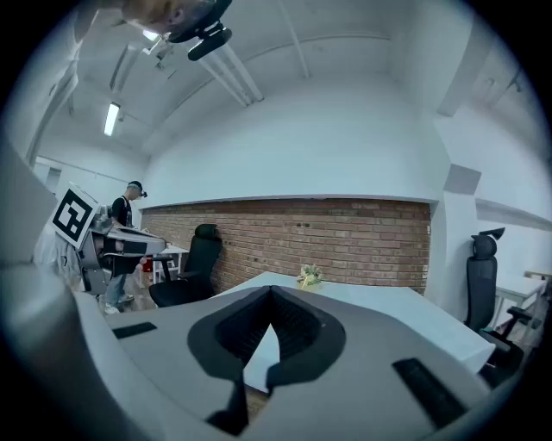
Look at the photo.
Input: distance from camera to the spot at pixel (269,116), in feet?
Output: 4.0
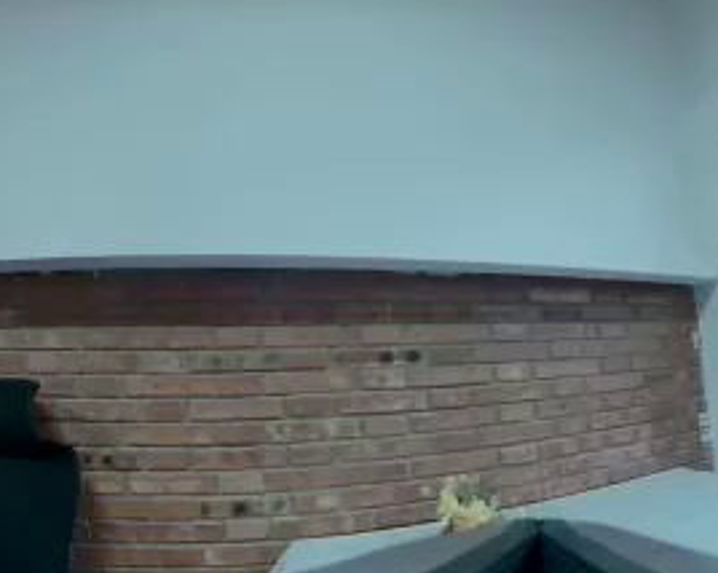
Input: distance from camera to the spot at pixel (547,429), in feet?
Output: 3.3
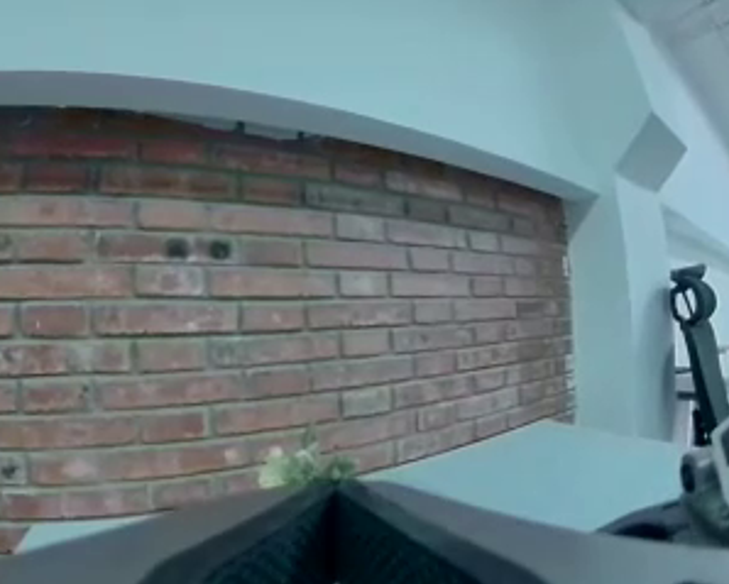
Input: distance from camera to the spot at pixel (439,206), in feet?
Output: 2.8
